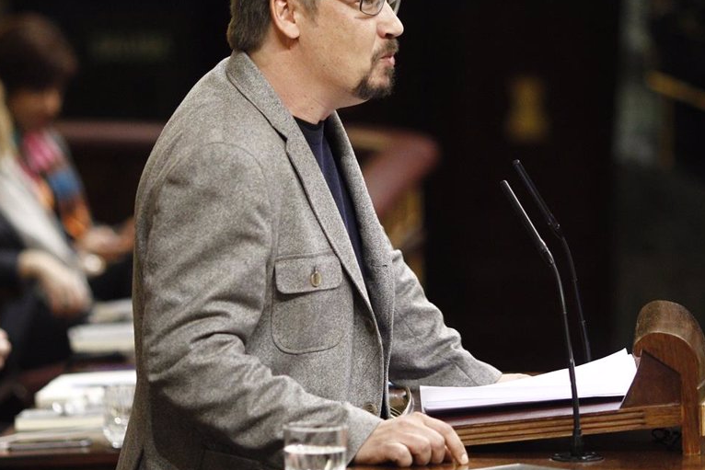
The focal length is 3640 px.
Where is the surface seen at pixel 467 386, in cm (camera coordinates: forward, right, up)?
(579, 18, -24)

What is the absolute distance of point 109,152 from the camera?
49.9ft

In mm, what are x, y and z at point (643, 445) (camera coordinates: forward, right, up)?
(5391, 431, -312)

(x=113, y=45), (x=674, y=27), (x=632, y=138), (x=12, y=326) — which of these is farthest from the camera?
(x=113, y=45)

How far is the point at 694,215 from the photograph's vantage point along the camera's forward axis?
15.3 m

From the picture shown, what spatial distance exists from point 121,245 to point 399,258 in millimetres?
6847

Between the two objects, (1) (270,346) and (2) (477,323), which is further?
(2) (477,323)

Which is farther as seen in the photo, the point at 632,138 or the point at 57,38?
the point at 632,138

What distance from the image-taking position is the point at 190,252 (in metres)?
5.09

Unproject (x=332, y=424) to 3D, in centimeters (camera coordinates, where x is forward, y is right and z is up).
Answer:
(501, -3, -26)

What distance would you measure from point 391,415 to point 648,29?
9573 millimetres

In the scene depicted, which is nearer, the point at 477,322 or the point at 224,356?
the point at 224,356

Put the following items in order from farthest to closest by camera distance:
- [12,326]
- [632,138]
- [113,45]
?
[113,45]
[632,138]
[12,326]

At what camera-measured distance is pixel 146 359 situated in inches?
201

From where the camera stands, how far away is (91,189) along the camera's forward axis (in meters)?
15.3

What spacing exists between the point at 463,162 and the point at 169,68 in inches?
79.4

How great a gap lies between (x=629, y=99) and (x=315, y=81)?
11.2 metres

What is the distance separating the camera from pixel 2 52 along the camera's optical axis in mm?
12179

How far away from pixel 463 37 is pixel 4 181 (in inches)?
414

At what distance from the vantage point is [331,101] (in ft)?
18.2

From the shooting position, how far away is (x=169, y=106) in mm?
20491

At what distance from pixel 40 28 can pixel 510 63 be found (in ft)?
30.9

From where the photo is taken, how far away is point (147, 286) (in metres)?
5.14
